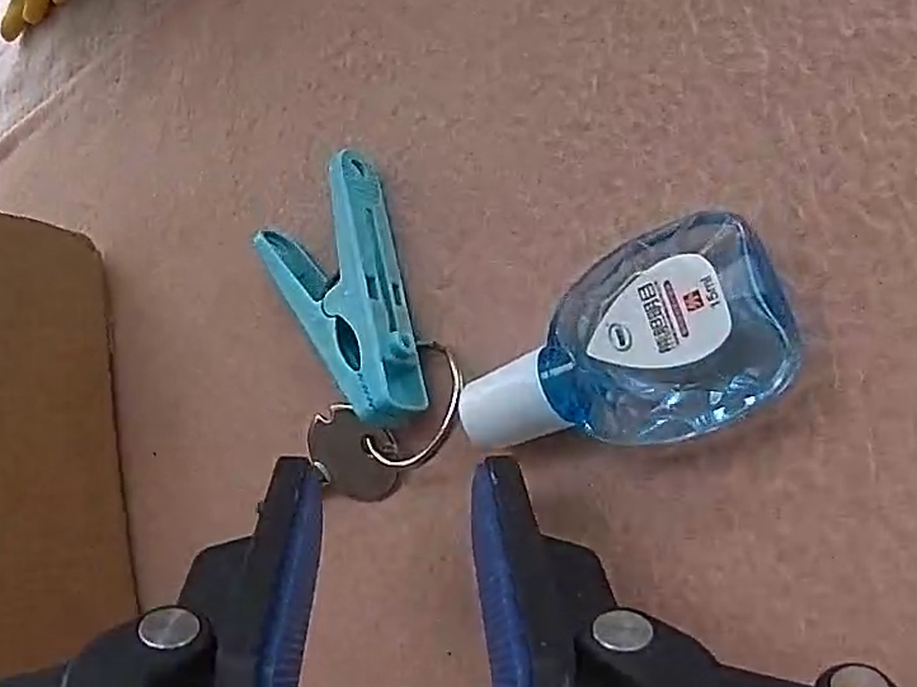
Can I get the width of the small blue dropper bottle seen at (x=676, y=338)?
28mm
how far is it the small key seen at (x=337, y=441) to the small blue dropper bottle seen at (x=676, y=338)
73mm
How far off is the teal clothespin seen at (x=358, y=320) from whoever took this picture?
142mm
